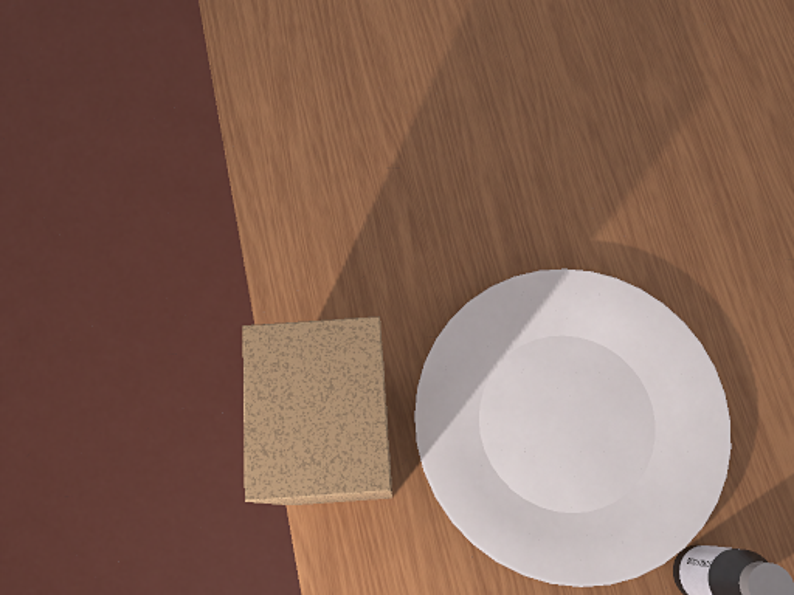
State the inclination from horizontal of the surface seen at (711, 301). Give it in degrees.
0°

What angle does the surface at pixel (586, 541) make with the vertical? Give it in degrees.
68°

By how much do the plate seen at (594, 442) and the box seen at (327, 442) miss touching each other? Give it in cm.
2.2cm

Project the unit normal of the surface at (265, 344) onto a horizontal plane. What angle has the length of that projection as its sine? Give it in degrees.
0°

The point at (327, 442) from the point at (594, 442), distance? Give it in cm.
28.1cm

